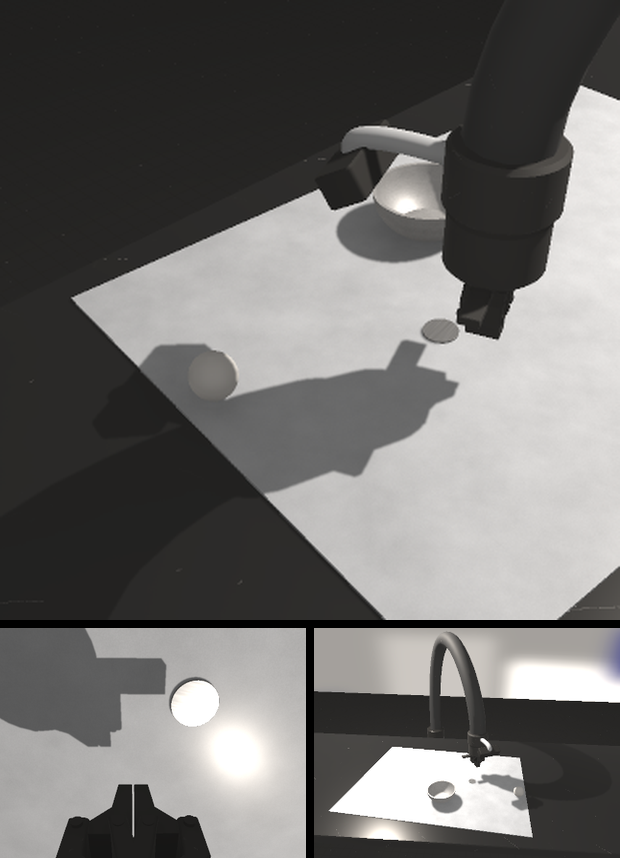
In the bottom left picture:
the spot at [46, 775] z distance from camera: 15 centimetres
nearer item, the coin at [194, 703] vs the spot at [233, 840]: the coin at [194, 703]
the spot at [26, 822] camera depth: 17 centimetres
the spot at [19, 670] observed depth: 12 centimetres
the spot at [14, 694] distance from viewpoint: 13 centimetres
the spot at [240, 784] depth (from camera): 16 centimetres
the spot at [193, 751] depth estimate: 15 centimetres
